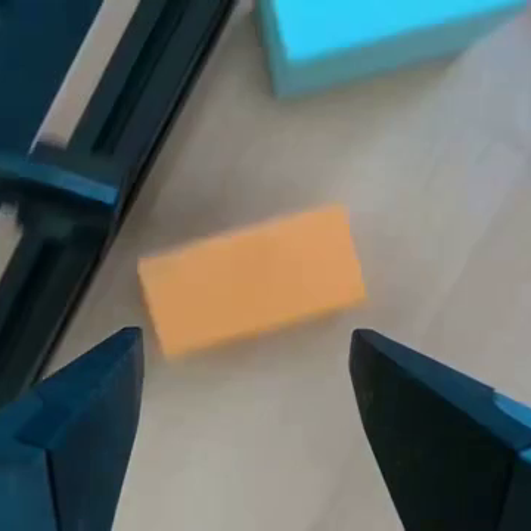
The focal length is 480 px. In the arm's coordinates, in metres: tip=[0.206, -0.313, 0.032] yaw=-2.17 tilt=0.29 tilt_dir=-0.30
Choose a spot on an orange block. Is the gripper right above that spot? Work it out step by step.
Orange block: at (251, 280)
Going straight down, the gripper lands at: (253, 323)
Error right in the image ≈ -0.001 m
Error up in the image ≈ 0.012 m
Image right, in the arm's axes = (cos(yaw), sin(yaw)) = (cos(-2.17), sin(-2.17)) = (-0.564, -0.826)
Image up, in the arm's axes = (-sin(yaw), cos(yaw)) = (0.826, -0.564)
Move = error right * image right + error up * image up = -0.001 * (-0.564, -0.826) + 0.012 * (0.826, -0.564) = (0.010, -0.006) m
New position = tip + move = (0.206, -0.313) + (0.010, -0.006) = (0.216, -0.319) m
Distance to move = sqrt(0.010^2 + (-0.006)^2) = 0.012 m
Lined up (within 0.02 m)? 0.012 < 0.02, so yes
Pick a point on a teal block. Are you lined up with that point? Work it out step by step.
Teal block: at (370, 37)
Going straight down, the gripper lands at: (253, 323)
Error right in the image ≈ 0.027 m
Error up in the image ≈ 0.072 m
Image right, in the arm's axes = (cos(yaw), sin(yaw)) = (cos(-2.17), sin(-2.17)) = (-0.564, -0.826)
Image up, in the arm's axes = (-sin(yaw), cos(yaw)) = (0.826, -0.564)
Move = error right * image right + error up * image up = 0.027 * (-0.564, -0.826) + 0.072 * (0.826, -0.564) = (0.044, -0.063) m
New position = tip + move = (0.206, -0.313) + (0.044, -0.063) = (0.250, -0.376) m
Distance to move = sqrt(0.044^2 + (-0.063)^2) = 0.077 m
Lined up (within 0.02 m)? 0.077 >= 0.02, so no
